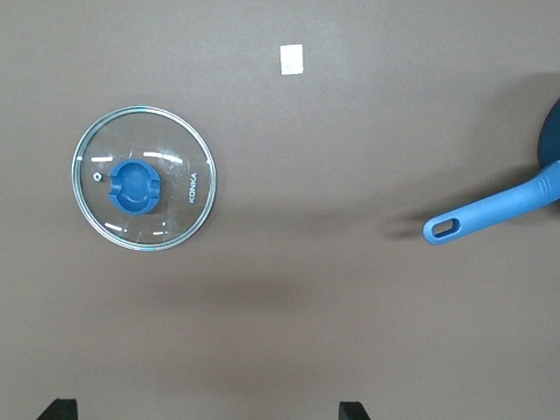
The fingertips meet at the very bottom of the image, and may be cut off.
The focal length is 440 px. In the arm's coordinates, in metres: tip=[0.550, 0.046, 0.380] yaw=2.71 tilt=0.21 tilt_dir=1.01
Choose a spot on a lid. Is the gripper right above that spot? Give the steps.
Lid: pixel (145, 180)
Where the gripper would land: (238, 201)
Gap right in the image: about -0.098 m
Gap up in the image: about 0.034 m
Image right, in the arm's axes = (cos(yaw), sin(yaw)) = (cos(2.71), sin(2.71)) = (-0.908, 0.418)
Image up, in the arm's axes = (-sin(yaw), cos(yaw)) = (-0.418, -0.908)
Move = gap right * image right + gap up * image up = -0.098 * (-0.908, 0.418) + 0.034 * (-0.418, -0.908) = (0.075, -0.072) m
New position = tip + move = (0.550, 0.046) + (0.075, -0.072) = (0.625, -0.026) m
Length of the move = sqrt(0.075^2 + (-0.072)^2) = 0.104 m
Lined up (within 0.02 m)? 0.104 >= 0.02, so no
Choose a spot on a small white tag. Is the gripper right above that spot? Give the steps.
Small white tag: pixel (292, 54)
Where the gripper would land: (238, 201)
Gap right in the image: about 0.063 m
Gap up in the image: about 0.165 m
Image right, in the arm's axes = (cos(yaw), sin(yaw)) = (cos(2.71), sin(2.71)) = (-0.908, 0.418)
Image up, in the arm's axes = (-sin(yaw), cos(yaw)) = (-0.418, -0.908)
Move = gap right * image right + gap up * image up = 0.063 * (-0.908, 0.418) + 0.165 * (-0.418, -0.908) = (-0.126, -0.123) m
New position = tip + move = (0.550, 0.046) + (-0.126, -0.123) = (0.424, -0.077) m
Length of the move = sqrt((-0.126)^2 + (-0.123)^2) = 0.176 m
Lined up (within 0.02 m)? 0.176 >= 0.02, so no
